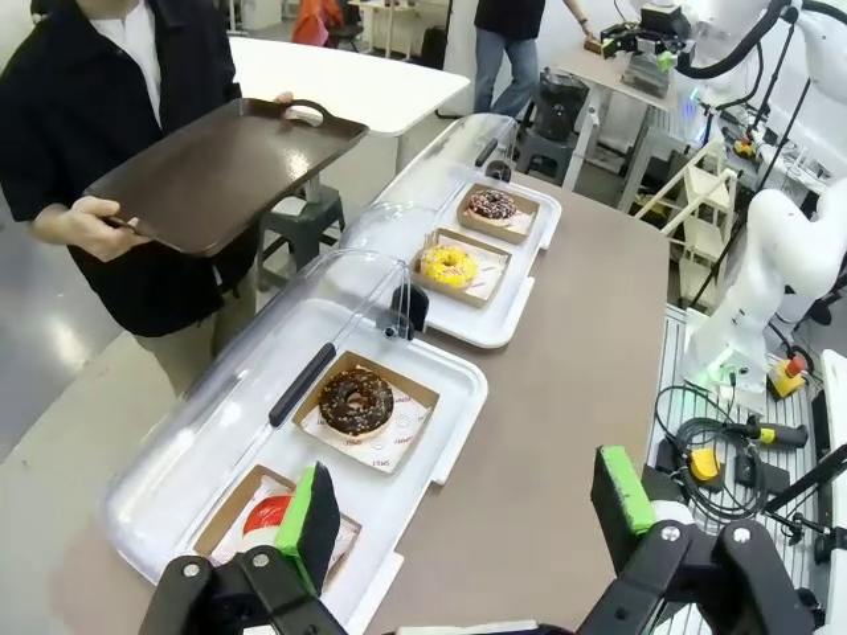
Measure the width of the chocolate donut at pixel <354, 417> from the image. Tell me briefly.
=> To grasp the chocolate donut at pixel <354, 417>, the gripper must open about 3.5 inches.
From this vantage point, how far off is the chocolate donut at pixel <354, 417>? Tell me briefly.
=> The z-distance from the camera to the chocolate donut at pixel <354, 417> is 22.5 inches.
